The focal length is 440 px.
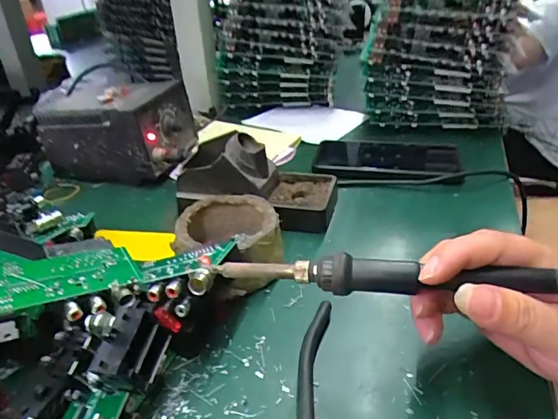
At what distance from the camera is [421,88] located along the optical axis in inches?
21.45

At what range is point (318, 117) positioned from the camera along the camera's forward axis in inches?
26.66

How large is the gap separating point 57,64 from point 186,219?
0.802 metres

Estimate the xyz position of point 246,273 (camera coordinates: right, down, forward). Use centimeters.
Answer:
(-1.9, 3.7, 25.7)

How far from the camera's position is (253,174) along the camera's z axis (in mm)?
419

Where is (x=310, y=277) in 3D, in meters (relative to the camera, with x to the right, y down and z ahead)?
(0.018, 0.038, 0.247)

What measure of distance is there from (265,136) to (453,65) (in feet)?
0.851

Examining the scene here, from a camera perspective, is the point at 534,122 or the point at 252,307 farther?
the point at 534,122

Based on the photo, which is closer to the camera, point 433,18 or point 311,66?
point 433,18

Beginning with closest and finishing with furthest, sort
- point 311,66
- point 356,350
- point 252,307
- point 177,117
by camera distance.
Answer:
point 356,350
point 252,307
point 177,117
point 311,66

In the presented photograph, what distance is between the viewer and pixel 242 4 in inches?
24.79

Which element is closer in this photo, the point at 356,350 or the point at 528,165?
the point at 356,350

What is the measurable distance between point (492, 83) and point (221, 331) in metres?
0.426

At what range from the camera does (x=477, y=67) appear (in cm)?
50.7

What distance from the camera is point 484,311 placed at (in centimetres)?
21.1

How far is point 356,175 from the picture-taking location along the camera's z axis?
488mm

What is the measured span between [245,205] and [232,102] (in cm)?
34.3

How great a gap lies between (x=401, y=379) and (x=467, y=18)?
390 mm

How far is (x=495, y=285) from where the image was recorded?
0.719 ft

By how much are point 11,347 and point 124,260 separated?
0.104 meters

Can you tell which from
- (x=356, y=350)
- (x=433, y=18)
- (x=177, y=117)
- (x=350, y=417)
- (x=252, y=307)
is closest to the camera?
(x=350, y=417)

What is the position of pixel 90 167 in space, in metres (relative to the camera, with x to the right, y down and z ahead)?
(-0.220, -0.050, 0.517)

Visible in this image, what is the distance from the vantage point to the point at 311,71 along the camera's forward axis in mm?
646
